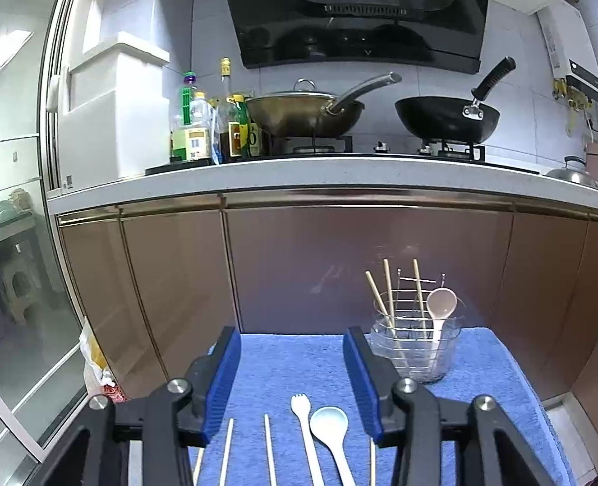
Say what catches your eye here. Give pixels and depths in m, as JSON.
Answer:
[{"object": "blue towel", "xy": [486, 363], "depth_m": 0.392}]

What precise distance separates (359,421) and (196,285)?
40.6 cm

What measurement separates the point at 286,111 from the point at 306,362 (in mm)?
558

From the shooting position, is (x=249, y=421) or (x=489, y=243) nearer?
(x=249, y=421)

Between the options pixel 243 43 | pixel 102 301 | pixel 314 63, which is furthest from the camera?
pixel 314 63

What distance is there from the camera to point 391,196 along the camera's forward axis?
44.4cm

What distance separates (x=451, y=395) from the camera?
342 mm

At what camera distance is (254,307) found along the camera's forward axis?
0.55m

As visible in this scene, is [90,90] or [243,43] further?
[243,43]

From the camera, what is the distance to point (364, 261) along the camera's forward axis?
48.7 centimetres

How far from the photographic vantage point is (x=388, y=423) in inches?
2.50

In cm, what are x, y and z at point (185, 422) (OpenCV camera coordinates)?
(-3.2, 5.0, 6.1)

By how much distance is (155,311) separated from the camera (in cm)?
58.3

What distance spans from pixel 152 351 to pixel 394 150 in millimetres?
1030

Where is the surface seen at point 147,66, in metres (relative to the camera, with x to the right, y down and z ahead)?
(-0.385, -0.466, 0.532)

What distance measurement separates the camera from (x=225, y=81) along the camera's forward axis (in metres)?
0.72

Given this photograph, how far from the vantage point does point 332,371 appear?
437mm

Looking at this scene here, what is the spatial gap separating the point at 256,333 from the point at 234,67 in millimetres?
957
